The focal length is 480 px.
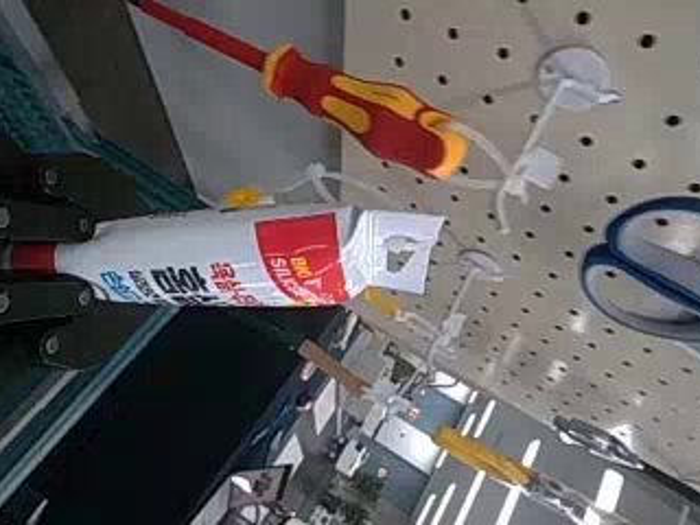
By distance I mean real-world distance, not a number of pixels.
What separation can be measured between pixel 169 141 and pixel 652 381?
1.931ft

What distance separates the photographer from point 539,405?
1.665ft

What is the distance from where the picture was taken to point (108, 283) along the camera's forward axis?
11.1 centimetres

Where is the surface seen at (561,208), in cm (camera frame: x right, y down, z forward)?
(13.2, -3.4, 29.5)

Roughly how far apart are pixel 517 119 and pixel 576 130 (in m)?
0.032

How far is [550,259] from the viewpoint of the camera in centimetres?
33.2

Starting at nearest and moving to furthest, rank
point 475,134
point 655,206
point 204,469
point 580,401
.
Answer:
1. point 655,206
2. point 475,134
3. point 580,401
4. point 204,469

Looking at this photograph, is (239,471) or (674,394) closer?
(674,394)

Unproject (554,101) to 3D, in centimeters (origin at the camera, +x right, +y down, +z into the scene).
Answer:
(9.6, -7.6, 22.1)

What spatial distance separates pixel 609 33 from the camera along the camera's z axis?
20.9 cm

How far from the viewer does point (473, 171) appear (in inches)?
12.33

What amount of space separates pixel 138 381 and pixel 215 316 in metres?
0.356

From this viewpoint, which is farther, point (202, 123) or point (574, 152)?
point (202, 123)

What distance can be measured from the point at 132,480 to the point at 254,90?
1451 mm

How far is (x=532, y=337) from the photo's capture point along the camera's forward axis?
417 millimetres

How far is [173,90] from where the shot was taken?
1.660 ft

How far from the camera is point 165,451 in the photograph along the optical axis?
151.5 cm

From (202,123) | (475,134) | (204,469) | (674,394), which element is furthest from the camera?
(204,469)

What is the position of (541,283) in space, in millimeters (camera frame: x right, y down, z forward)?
(145, 16, 357)

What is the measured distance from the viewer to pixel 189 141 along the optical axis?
0.569 meters

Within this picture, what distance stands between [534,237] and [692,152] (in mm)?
113

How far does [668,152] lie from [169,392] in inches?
67.28
